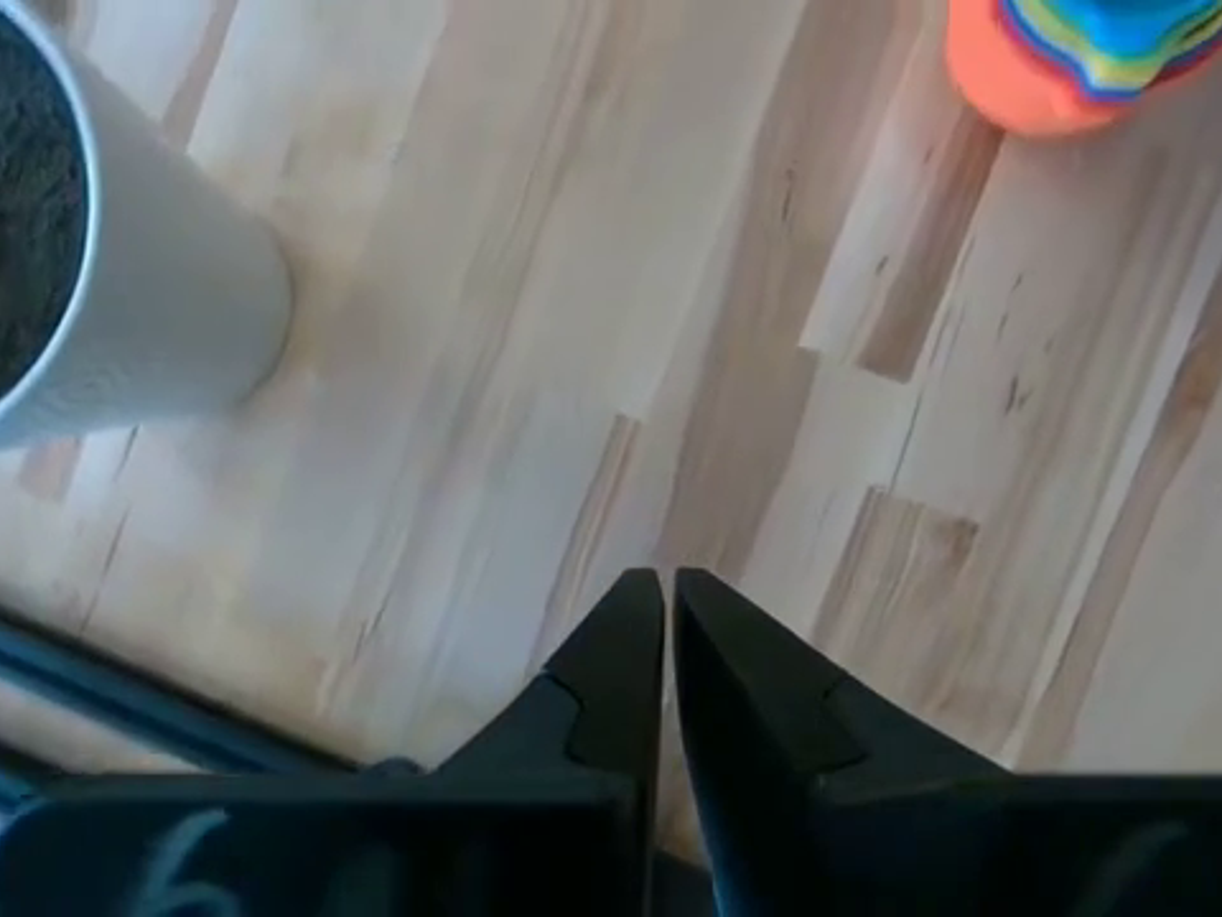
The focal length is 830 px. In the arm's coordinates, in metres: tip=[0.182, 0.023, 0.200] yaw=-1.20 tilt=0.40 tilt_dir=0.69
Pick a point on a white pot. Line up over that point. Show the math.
White pot: pixel (169, 340)
Going straight down, the gripper lands at: (697, 533)
Gap right in the image ≈ -0.158 m
Gap up in the image ≈ 0.063 m
Image right, in the arm's axes = (cos(yaw), sin(yaw)) = (cos(-1.20), sin(-1.20)) = (0.362, -0.932)
Image up, in the arm's axes = (-sin(yaw), cos(yaw)) = (0.932, 0.362)
Move = gap right × image right + gap up × image up = -0.158 × (0.362, -0.932) + 0.063 × (0.932, 0.362) = (0.002, 0.170) m
Target = tip + move = (0.182, 0.023) + (0.002, 0.170) = (0.184, 0.193) m
Length of the move = √(0.002² + 0.170²) = 0.170 m
Lined up to begin with (within 0.02 m)? 0.170 ≥ 0.02, so no
